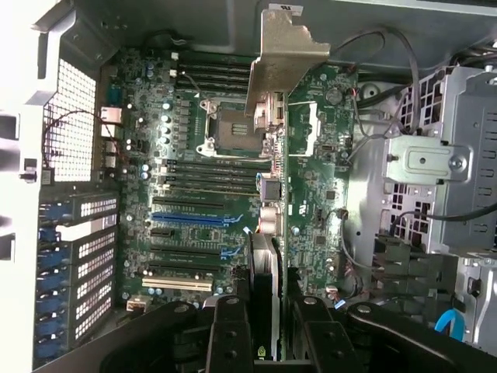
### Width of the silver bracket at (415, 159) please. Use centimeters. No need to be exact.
5 centimeters

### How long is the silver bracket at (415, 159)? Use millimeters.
91 millimeters

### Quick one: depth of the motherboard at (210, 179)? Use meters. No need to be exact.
0.38 meters

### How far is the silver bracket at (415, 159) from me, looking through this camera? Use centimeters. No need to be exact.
31 centimeters

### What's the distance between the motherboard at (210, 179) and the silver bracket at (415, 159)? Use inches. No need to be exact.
9 inches

